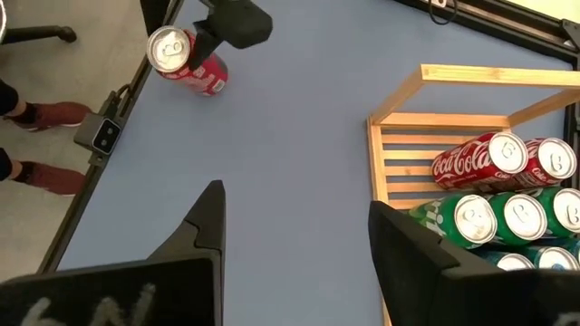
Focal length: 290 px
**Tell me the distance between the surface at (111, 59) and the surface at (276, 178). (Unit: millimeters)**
1265 millimeters

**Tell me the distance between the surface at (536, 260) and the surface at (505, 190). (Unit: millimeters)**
122 millimeters

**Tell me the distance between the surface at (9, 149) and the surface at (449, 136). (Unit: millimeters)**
1552 millimeters

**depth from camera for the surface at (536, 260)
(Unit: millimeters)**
326 millimeters

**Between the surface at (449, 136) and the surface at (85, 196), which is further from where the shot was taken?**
the surface at (449, 136)

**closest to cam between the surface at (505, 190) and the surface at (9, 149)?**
the surface at (505, 190)

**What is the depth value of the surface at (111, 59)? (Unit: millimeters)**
1300 millimeters

